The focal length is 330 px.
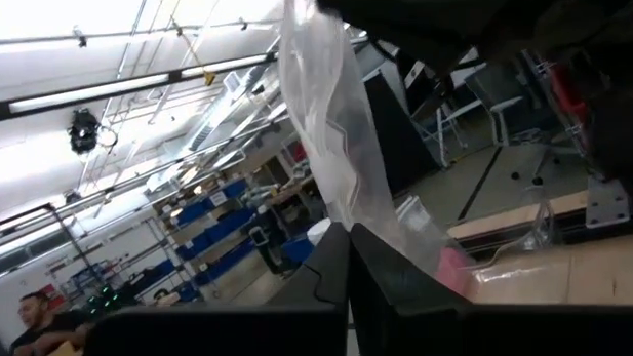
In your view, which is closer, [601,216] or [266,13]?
[601,216]

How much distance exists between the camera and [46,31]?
2.771m

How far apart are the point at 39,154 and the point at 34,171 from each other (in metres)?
0.373

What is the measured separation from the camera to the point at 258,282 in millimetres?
4591

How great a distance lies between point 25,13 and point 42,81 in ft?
2.618

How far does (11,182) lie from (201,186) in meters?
2.264

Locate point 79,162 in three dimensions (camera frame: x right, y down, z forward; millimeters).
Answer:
(-3319, -215, 4646)

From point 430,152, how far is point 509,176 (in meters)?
1.626

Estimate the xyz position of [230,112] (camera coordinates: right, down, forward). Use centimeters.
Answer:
(-133.6, -101.9, 517.7)

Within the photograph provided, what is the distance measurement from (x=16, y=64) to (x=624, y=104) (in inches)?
155.32

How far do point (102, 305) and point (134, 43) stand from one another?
255.8 centimetres

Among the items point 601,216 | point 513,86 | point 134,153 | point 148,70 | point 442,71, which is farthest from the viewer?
point 134,153

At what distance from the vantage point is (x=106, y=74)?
3.570 meters

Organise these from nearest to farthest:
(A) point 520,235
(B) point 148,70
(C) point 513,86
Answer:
1. (A) point 520,235
2. (C) point 513,86
3. (B) point 148,70

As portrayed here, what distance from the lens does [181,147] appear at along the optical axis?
208.84 inches

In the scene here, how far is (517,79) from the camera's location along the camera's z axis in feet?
9.017

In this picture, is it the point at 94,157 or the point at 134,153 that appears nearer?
the point at 94,157

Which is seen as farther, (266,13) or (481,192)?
(266,13)

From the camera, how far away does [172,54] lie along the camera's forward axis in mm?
3878

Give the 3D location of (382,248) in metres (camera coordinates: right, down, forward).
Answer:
(0.016, 0.018, 0.082)

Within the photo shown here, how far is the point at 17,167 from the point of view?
399.1 cm

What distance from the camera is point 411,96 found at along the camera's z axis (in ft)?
0.798

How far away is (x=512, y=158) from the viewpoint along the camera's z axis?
3351 mm
